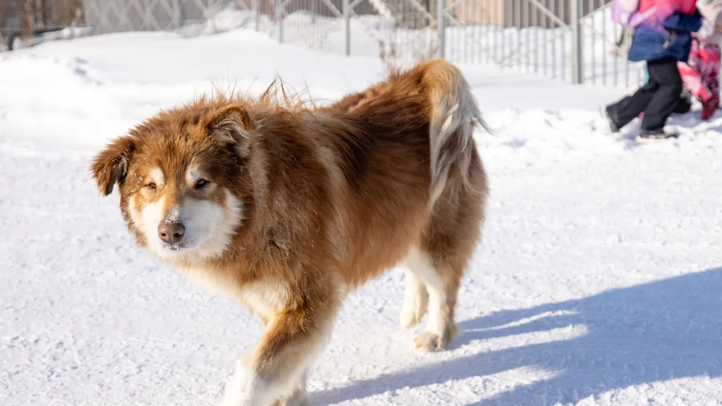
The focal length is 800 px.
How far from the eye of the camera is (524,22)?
49.8 ft

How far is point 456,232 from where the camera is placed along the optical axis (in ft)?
12.0

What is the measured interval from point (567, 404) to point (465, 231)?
96 centimetres

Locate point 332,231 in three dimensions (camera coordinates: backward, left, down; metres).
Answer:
(-3.07, 0.11, 0.11)

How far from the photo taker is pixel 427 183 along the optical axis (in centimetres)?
351

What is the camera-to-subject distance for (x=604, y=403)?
10.0ft

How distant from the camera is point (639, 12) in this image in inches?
261

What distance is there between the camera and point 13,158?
788 cm

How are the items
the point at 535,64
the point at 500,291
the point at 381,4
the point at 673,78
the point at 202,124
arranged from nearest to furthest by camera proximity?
the point at 202,124 < the point at 500,291 < the point at 673,78 < the point at 535,64 < the point at 381,4

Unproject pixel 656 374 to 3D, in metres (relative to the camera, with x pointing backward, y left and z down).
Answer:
(-3.24, -1.22, 0.71)

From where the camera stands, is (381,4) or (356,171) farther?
(381,4)

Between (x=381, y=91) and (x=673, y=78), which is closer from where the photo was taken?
(x=381, y=91)

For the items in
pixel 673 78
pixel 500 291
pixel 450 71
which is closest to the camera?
pixel 450 71

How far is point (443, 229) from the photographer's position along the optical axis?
11.9 ft

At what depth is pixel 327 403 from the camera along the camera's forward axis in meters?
3.23

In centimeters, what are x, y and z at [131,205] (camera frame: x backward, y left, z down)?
(-288, 81, 1)

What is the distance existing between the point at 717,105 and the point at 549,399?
509 cm

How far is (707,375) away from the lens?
3210mm

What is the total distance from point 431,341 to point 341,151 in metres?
1.04

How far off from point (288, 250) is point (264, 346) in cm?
34

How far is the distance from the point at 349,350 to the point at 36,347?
4.74 feet

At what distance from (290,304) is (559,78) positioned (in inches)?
308

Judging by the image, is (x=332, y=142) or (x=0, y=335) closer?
(x=332, y=142)
